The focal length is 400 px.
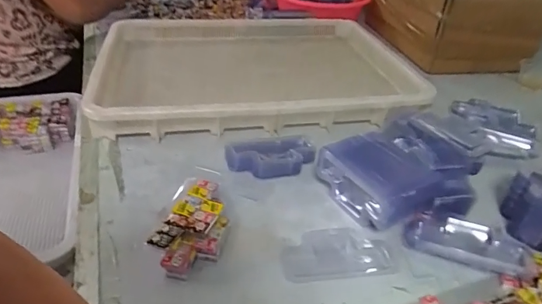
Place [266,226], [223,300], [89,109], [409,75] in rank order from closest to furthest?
[223,300] → [266,226] → [89,109] → [409,75]

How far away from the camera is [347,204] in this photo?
1.833 ft

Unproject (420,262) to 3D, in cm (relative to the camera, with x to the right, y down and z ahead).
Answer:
(18.4, 13.6, 48.9)

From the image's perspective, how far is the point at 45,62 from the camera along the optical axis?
104.2 cm

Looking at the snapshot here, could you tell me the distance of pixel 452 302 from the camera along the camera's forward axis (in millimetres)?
444

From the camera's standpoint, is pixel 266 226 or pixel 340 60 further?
pixel 340 60

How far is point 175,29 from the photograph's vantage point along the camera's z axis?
0.98 metres

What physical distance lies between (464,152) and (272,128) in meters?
0.32

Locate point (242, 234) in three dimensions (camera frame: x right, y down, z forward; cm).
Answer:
(-3.6, 10.5, 50.3)

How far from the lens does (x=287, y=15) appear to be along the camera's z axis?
3.443 ft

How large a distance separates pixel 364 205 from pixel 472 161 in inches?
8.57

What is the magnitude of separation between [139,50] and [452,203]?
0.72 meters

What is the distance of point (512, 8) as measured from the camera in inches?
33.75

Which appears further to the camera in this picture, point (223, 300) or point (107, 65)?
point (107, 65)

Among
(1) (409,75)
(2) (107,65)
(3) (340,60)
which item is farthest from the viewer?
(3) (340,60)

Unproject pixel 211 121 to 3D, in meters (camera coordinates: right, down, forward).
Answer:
(-0.100, -0.051, 0.666)

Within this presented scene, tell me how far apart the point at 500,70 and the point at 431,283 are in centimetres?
74.7

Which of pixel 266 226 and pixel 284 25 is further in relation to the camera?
pixel 284 25

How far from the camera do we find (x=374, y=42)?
103.0 cm

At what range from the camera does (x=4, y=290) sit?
0.956 feet

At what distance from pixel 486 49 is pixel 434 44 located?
0.11m

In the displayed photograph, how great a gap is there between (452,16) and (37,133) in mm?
910

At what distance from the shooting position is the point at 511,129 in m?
0.74
